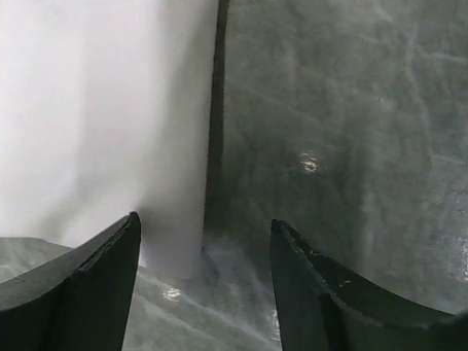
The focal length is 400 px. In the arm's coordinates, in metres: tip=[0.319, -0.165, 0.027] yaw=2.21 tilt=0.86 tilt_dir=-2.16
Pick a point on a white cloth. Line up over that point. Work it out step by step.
White cloth: pixel (54, 49)
Going straight down, the gripper lands at: (221, 220)
Gap right in the image ~ -0.058 m
Gap up in the image ~ 0.067 m
Image right, in the arm's axes = (cos(yaw), sin(yaw)) = (cos(2.21), sin(2.21)) = (-0.597, 0.803)
Image up, in the arm's axes = (-sin(yaw), cos(yaw)) = (-0.803, -0.597)
Move = gap right * image right + gap up * image up = -0.058 * (-0.597, 0.803) + 0.067 * (-0.803, -0.597) = (-0.019, -0.087) m
Target = tip + move = (0.319, -0.165) + (-0.019, -0.087) = (0.300, -0.252) m
Length of the move = sqrt((-0.019)**2 + (-0.087)**2) = 0.089 m
Lined up already (within 0.02 m)? 0.089 >= 0.02, so no
